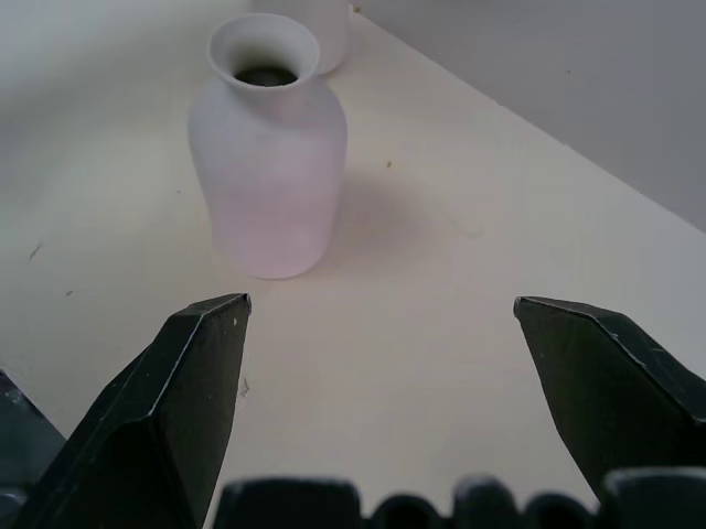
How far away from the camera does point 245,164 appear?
0.192 metres

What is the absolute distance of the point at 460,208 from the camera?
0.344m

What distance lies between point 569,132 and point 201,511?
42.6cm

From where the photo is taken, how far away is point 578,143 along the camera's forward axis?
39.4 cm

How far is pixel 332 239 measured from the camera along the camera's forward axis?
309 mm

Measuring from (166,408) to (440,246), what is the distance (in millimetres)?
281

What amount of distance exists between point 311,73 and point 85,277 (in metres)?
0.207

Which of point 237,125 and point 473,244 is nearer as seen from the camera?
point 237,125

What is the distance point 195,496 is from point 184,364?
0.021 m

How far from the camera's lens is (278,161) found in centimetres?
19.1

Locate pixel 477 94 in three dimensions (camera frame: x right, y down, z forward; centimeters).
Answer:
(12.6, -16.5, 42.1)

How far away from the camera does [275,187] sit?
0.200 m

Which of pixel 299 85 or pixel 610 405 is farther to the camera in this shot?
pixel 299 85

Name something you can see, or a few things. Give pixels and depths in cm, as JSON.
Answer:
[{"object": "shorter vase", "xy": [269, 165], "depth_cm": 19.2}]

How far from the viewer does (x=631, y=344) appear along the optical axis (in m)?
0.070

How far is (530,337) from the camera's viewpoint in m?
0.099

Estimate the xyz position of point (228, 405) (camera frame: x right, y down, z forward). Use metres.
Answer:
(-0.024, 0.028, 0.086)
